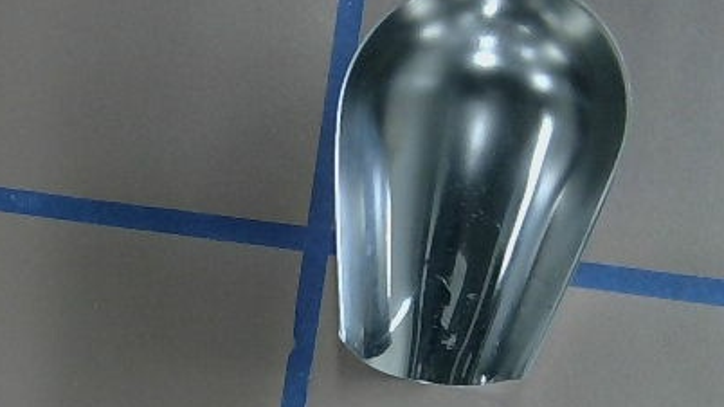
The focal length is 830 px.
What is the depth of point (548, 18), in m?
0.276
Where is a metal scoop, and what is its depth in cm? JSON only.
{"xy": [483, 112], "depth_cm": 29.1}
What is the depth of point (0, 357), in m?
0.345
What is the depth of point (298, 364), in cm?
33.1
